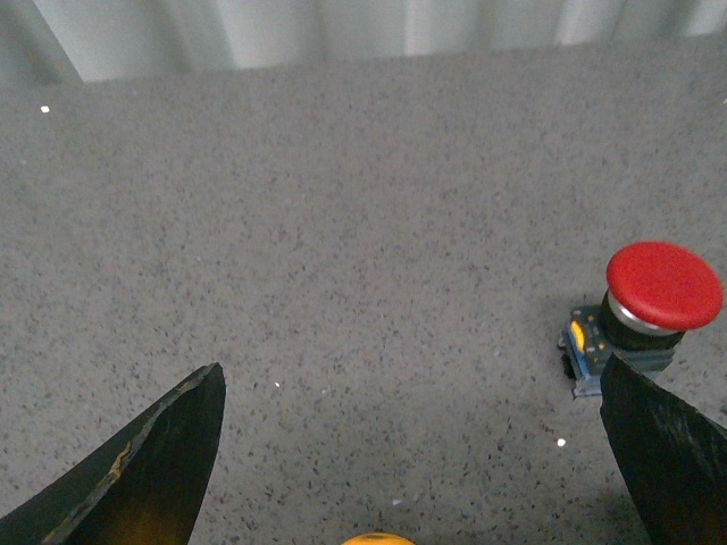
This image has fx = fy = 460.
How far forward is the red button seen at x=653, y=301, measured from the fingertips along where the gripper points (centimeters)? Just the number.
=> 5.3
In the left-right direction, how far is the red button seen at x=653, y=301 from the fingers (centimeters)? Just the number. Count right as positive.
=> 9.2
